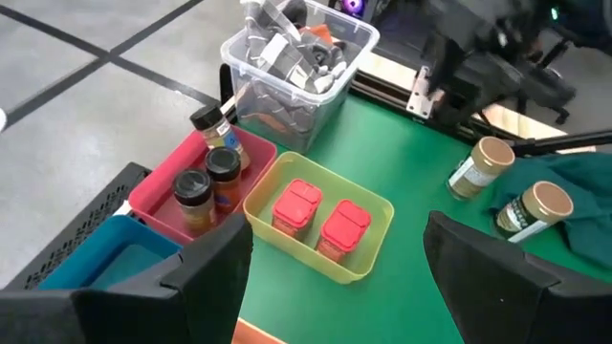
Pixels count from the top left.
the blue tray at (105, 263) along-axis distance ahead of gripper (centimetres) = 22.8
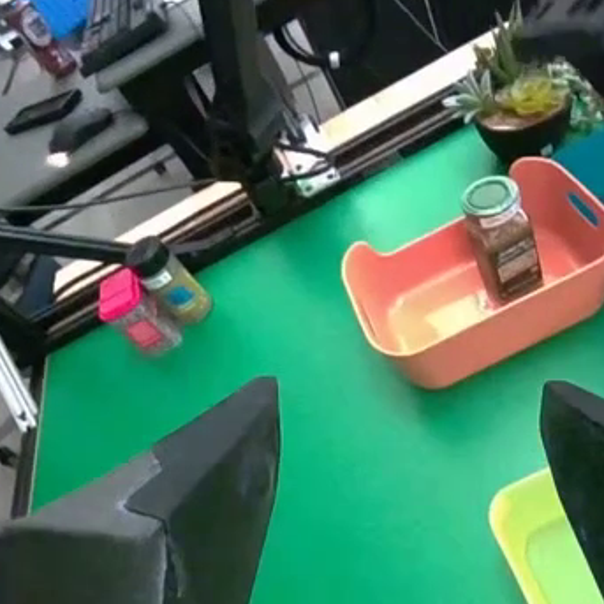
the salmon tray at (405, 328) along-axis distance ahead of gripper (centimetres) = 39.6
